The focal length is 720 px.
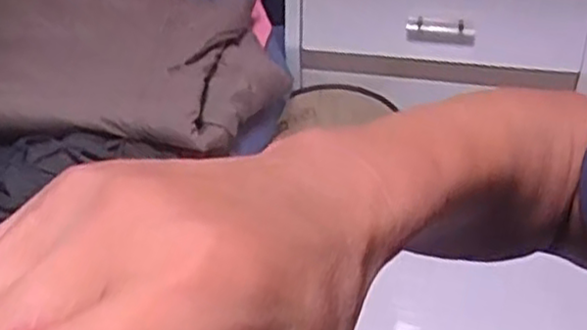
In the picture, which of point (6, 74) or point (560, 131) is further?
point (6, 74)

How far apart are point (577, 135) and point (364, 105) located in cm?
86.4

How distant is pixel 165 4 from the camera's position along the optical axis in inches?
43.79

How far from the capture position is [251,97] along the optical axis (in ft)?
3.30

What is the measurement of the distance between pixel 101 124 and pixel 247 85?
0.20m

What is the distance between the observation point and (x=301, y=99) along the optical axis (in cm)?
122.7

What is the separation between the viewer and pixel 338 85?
1.21 meters

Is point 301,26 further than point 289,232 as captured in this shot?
Yes

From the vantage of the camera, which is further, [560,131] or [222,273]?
[560,131]

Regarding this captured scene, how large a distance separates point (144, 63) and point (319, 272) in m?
0.80

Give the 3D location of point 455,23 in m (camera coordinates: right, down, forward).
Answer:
(0.250, -0.218, 1.101)

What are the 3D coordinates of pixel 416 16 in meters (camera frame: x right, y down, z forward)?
(0.191, -0.231, 1.104)

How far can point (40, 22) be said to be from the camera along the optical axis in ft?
3.40

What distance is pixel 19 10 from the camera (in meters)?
1.04

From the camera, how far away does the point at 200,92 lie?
3.186 feet

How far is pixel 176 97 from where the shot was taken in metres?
0.94

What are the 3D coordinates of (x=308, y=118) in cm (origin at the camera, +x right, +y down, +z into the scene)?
(2.5, -7.9, 122.9)

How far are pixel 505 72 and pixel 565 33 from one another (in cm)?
11.8

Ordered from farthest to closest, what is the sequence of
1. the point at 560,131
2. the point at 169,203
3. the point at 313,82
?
the point at 313,82 → the point at 560,131 → the point at 169,203

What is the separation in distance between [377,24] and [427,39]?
82 millimetres

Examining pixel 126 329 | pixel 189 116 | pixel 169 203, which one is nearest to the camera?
pixel 126 329

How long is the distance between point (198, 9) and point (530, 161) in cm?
81.3

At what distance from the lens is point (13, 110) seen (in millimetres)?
954
